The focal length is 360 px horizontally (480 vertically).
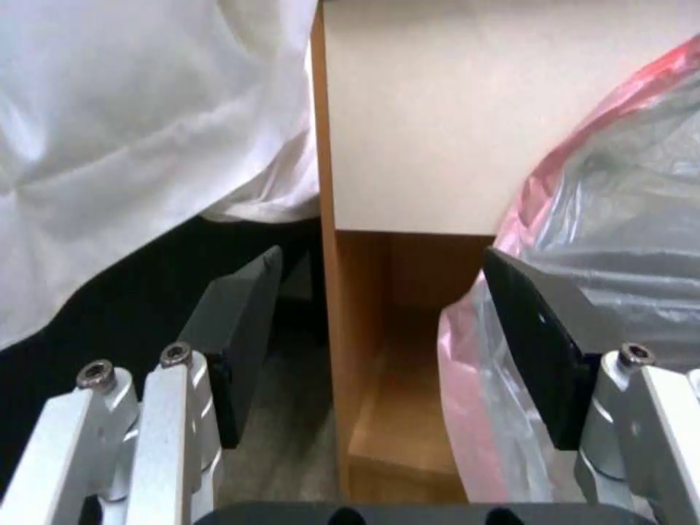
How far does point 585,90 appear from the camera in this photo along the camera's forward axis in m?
0.25

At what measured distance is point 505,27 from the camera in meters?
0.25

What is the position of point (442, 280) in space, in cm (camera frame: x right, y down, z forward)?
(16.7, 2.5, 63.8)

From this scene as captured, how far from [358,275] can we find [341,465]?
176mm

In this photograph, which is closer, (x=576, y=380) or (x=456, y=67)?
(x=576, y=380)

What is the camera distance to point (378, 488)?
1.415 ft

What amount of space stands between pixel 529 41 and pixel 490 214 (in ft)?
0.32

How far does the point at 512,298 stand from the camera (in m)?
0.12

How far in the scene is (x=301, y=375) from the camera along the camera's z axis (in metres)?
0.63

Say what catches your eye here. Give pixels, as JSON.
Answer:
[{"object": "bag", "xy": [620, 219]}]

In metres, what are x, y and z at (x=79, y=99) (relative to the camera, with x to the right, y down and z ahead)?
(-0.099, -0.044, 0.129)

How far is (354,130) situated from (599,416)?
0.821ft

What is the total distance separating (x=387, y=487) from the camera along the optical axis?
426 millimetres

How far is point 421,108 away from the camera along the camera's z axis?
282 millimetres

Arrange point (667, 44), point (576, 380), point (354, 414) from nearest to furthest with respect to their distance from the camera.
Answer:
1. point (576, 380)
2. point (667, 44)
3. point (354, 414)

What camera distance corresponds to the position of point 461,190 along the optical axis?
294 millimetres

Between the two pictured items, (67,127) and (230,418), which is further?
(67,127)
